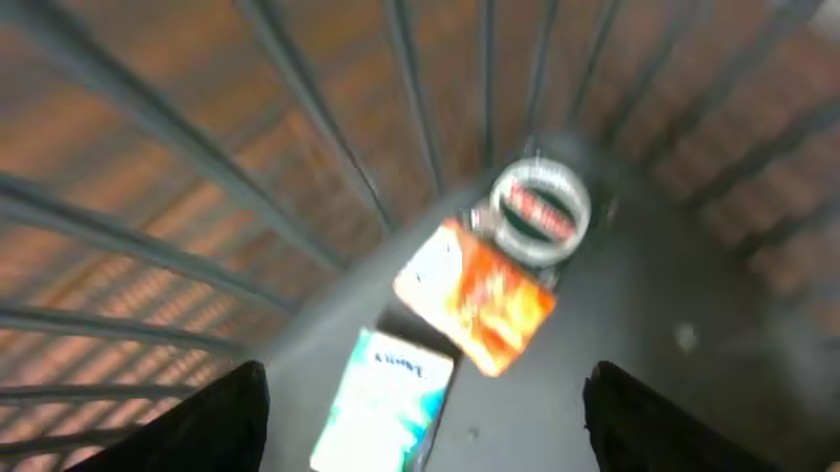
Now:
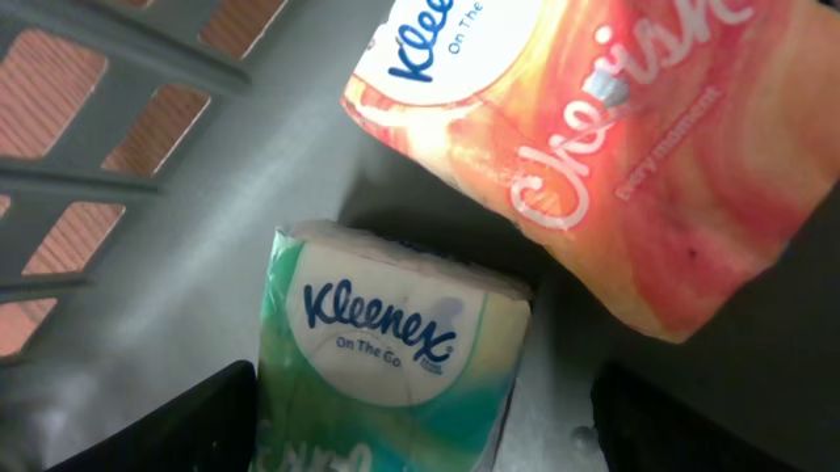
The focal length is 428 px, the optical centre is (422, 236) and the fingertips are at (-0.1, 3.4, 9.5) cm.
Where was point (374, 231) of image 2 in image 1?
[396, 333]
